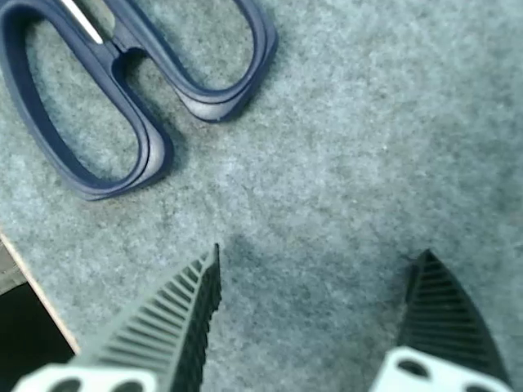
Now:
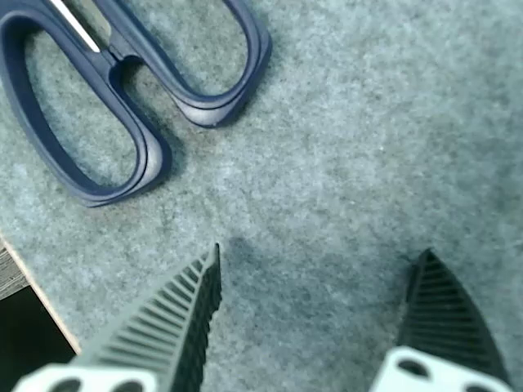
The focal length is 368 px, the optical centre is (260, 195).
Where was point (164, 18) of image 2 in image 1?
[169, 10]
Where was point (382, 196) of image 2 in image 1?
[384, 195]
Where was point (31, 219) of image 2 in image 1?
[28, 211]
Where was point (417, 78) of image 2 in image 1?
[423, 78]
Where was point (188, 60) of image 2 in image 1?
[192, 54]
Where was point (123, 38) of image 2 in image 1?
[127, 30]
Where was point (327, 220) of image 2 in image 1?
[328, 219]
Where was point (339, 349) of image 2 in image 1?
[338, 348]
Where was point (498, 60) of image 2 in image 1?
[504, 62]
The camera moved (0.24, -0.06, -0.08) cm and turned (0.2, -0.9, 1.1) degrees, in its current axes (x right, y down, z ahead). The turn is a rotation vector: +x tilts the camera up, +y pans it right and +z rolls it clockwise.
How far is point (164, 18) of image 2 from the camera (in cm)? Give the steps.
Same point in image 1: (169, 10)
Lens distortion: small
Without the rotation = (169, 10) rotated by (-0.2, 0.9, -1.1) degrees = (172, 14)
Parallax in x = 172 - 164 = 8 px, too small to triangulate
Depth by eye ≈ 11.2 cm
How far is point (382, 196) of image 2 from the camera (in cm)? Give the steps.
Same point in image 1: (384, 195)
Lens distortion: small
Without the rotation = (384, 195) rotated by (-0.2, 0.9, -1.1) degrees = (390, 194)
Parallax in x = 390 - 382 = 8 px, too small to triangulate
Depth by eye ≈ 11.2 cm
